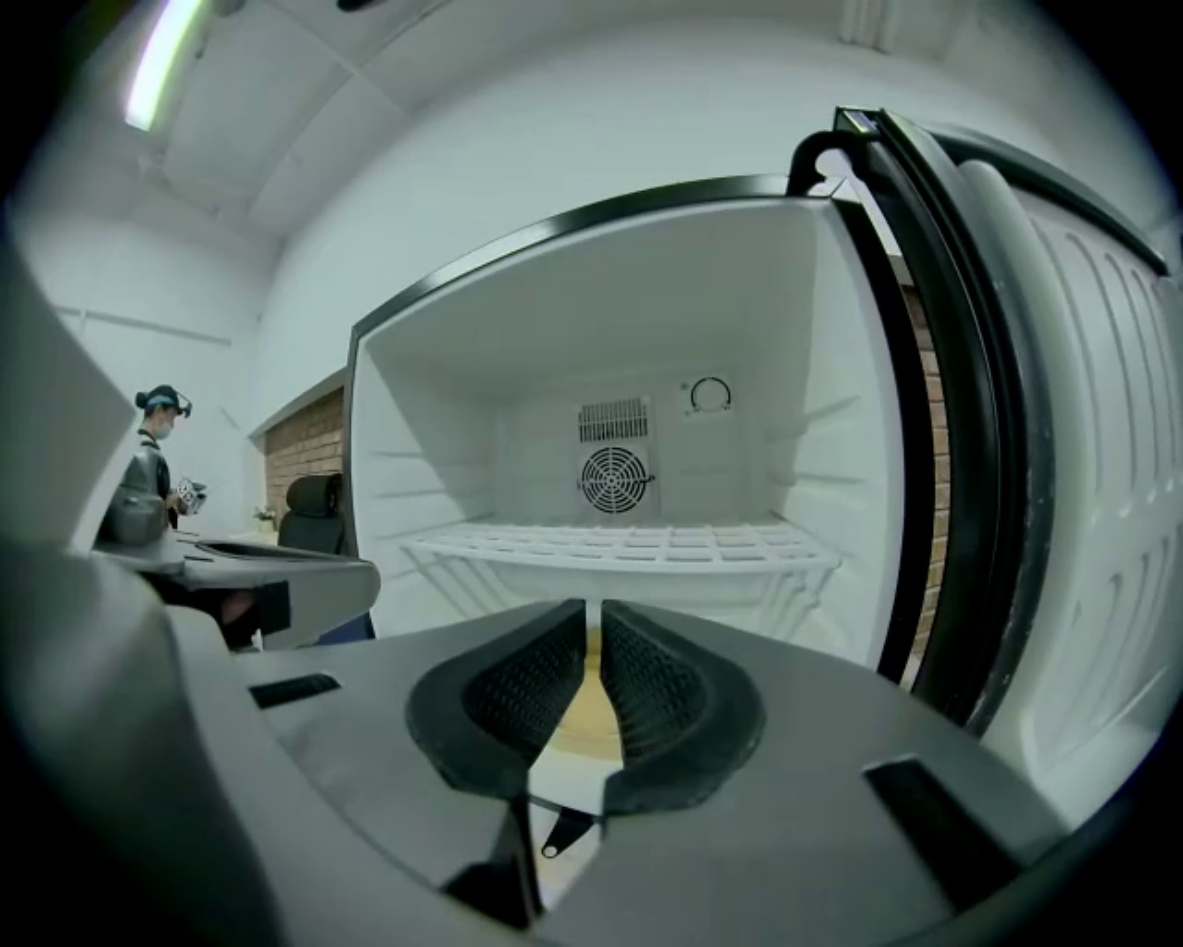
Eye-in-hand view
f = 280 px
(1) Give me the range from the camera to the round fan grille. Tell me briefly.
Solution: 343 millimetres, roughly.
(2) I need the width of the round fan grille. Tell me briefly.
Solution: Just about 84 millimetres.
